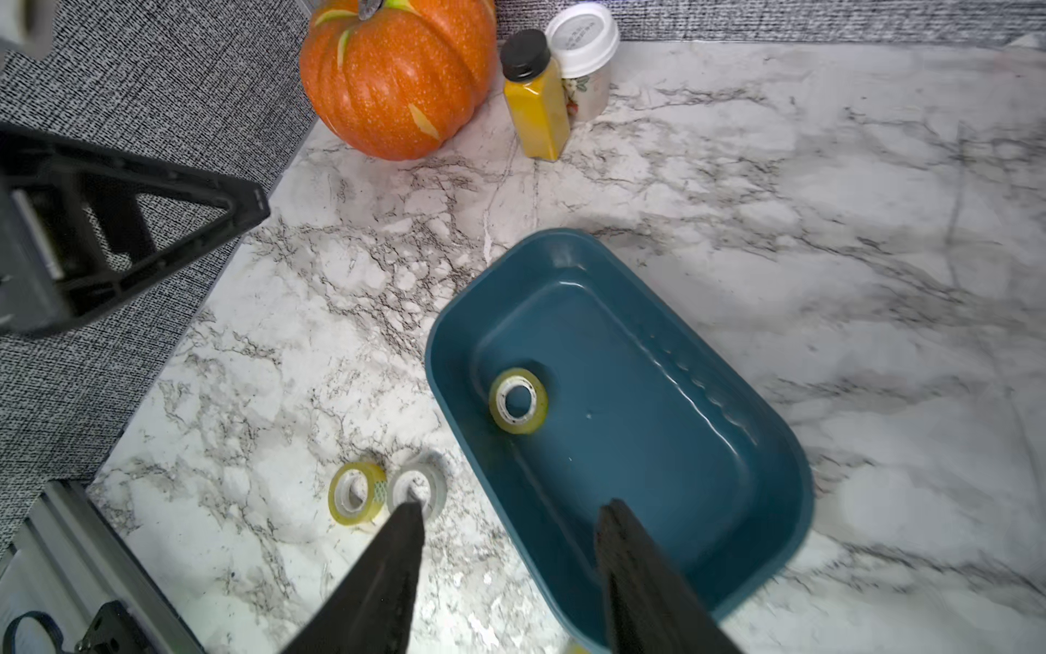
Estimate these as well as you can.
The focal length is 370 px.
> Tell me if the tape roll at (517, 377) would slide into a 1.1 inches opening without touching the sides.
nope
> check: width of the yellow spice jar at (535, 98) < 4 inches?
yep
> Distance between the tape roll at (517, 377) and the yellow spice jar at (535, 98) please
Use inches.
about 9.1 inches
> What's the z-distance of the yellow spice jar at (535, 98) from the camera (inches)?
about 13.0 inches
